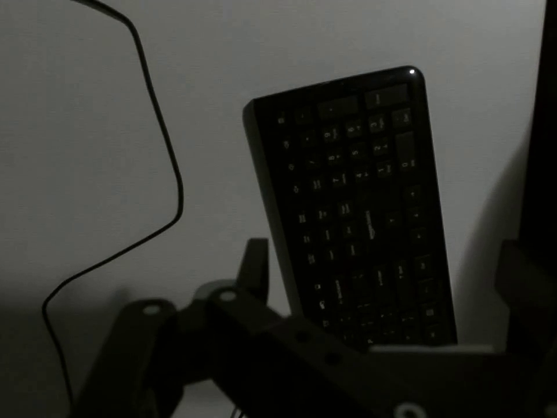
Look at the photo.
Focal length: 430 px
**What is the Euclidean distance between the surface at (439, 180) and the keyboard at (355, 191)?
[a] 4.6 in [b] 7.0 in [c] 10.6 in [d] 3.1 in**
d

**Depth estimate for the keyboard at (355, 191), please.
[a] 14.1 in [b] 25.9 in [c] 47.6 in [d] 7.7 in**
a

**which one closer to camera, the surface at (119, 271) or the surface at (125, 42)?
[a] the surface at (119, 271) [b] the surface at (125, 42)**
b

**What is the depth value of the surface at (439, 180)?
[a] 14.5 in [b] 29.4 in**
a

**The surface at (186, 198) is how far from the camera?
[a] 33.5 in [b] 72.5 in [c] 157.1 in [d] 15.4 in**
d

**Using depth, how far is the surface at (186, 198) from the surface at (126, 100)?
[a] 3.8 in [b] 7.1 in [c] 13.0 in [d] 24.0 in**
a

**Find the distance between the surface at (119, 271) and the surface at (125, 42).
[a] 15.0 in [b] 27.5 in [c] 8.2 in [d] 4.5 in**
c

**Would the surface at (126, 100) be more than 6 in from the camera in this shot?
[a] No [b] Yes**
b

